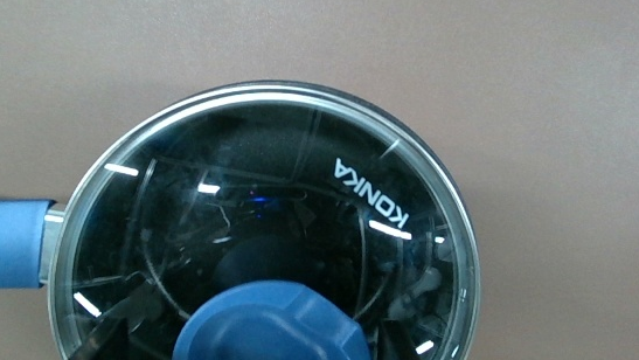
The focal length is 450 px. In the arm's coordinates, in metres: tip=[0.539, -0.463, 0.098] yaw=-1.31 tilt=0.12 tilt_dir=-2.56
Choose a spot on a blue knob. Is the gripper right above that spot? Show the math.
Blue knob: pixel (271, 354)
Spot straight below the gripper: (254, 330)
Error right in the picture: about 0.006 m
Error up in the picture: about 0.011 m, ignoring height (the point only appears below the landing spot because of the viewpoint)
Picture right, in the arm's axes = (cos(yaw), sin(yaw)) = (cos(-1.31), sin(-1.31)) = (0.258, -0.966)
Picture up, in the arm's axes = (-sin(yaw), cos(yaw)) = (0.966, 0.258)
Move = error right * picture right + error up * picture up = 0.006 * (0.258, -0.966) + 0.011 * (0.966, 0.258) = (0.012, -0.003) m
Goal = tip + move = (0.539, -0.463) + (0.012, -0.003) = (0.551, -0.466) m
Length of the move = sqrt(0.012^2 + (-0.003)^2) = 0.012 m
Lined up (within 0.02 m)? 0.012 < 0.02, so yes
